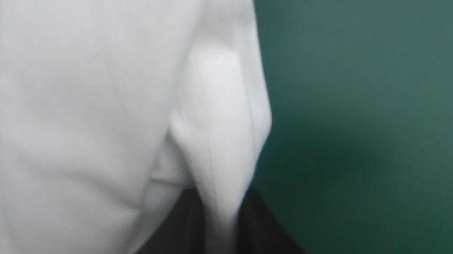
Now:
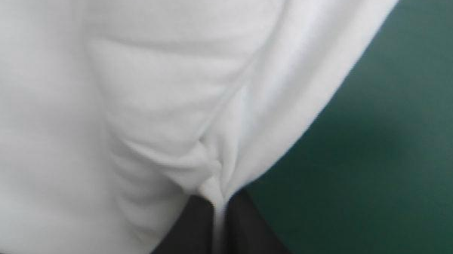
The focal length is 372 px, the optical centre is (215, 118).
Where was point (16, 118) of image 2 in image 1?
out of view
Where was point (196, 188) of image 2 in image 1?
moved
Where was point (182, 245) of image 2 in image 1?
on the gripper
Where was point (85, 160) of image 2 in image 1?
out of view
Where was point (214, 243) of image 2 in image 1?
on the gripper
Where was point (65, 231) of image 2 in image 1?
out of view
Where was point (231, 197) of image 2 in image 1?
on the gripper
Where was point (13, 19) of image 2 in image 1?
out of view
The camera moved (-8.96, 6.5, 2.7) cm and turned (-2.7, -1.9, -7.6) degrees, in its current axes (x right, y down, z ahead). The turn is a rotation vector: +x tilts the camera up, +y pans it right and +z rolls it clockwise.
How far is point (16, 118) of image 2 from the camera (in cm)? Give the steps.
Match in image 1: out of view, so can't triangulate
Depth: about 12.3 cm
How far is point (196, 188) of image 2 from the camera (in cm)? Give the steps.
Match in image 1: it moved, so can't triangulate
Depth: about 11.7 cm
